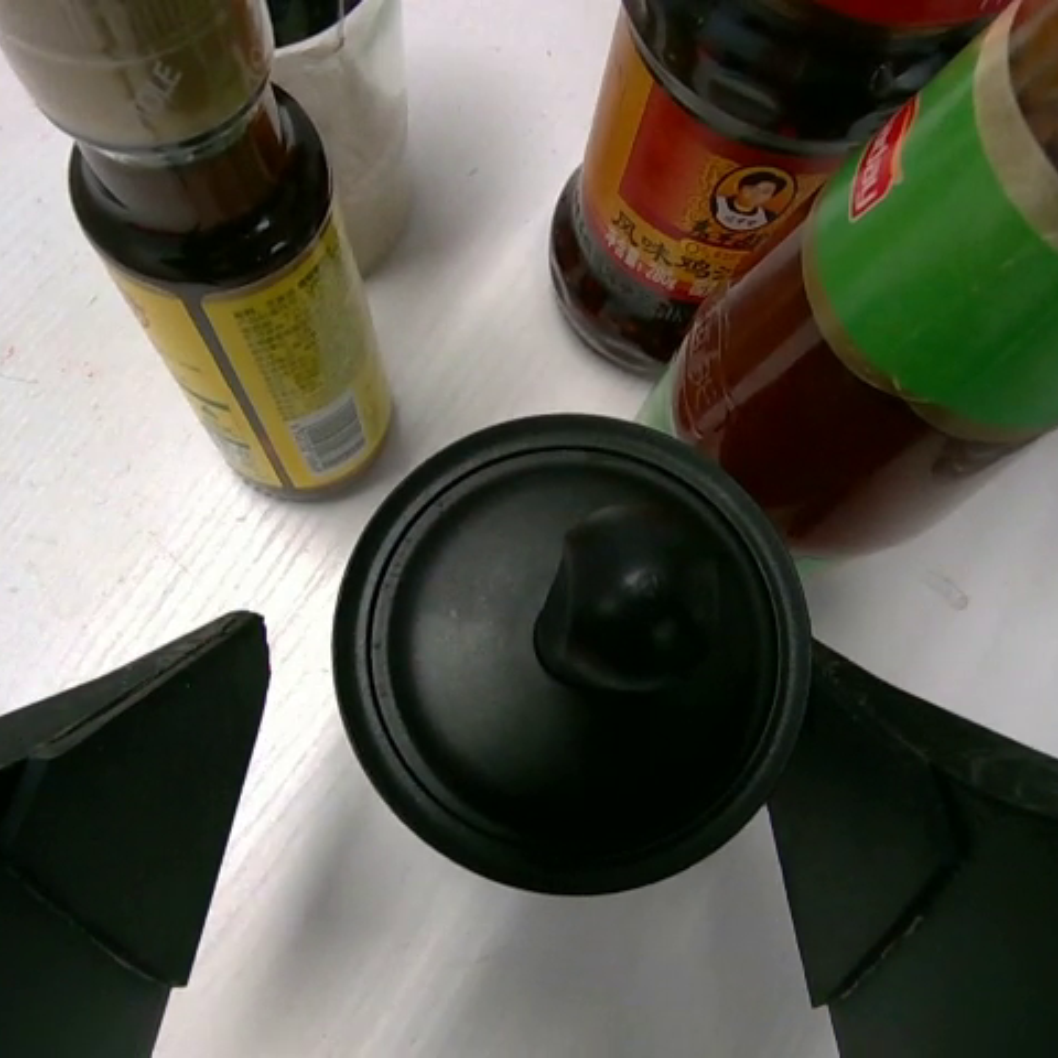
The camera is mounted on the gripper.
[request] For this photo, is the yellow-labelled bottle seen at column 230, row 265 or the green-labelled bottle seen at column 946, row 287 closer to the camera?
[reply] green-labelled bottle
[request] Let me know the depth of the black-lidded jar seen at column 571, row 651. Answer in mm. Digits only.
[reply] 89
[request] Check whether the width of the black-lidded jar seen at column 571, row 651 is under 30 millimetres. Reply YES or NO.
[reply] NO.
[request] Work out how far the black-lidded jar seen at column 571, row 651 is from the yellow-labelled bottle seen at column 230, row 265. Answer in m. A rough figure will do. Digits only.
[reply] 0.08
